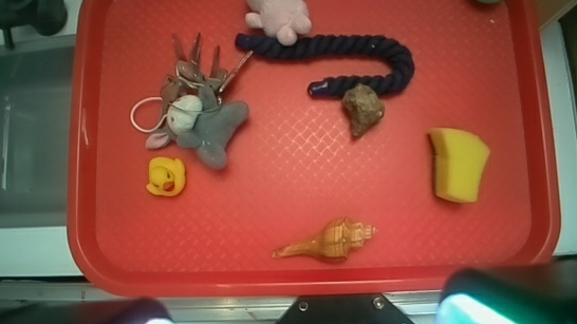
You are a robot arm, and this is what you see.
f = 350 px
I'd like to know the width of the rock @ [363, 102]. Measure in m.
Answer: 0.026 meters
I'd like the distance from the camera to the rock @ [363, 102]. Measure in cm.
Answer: 26.5 centimeters
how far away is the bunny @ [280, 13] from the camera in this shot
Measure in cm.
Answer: 27.2 centimeters
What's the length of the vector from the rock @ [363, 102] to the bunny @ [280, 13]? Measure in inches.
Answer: 3.9 inches
